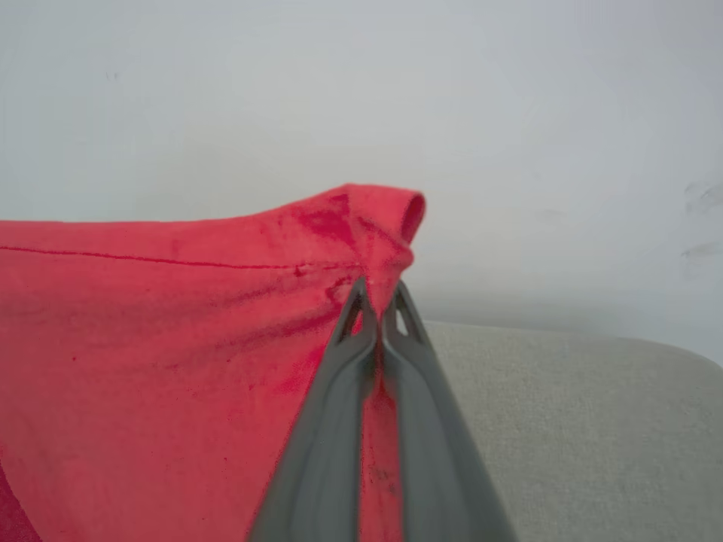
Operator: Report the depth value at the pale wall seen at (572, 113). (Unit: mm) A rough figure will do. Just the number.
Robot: 394
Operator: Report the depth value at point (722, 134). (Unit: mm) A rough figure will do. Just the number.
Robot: 380
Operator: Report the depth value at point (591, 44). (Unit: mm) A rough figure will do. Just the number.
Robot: 348
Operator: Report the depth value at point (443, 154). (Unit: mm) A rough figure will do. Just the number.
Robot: 449
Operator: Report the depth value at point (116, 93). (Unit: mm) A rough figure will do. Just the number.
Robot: 456
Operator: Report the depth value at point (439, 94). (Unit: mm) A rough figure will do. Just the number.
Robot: 403
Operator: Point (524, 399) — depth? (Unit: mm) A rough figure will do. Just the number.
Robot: 343
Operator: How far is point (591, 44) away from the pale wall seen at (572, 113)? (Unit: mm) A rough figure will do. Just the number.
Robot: 69
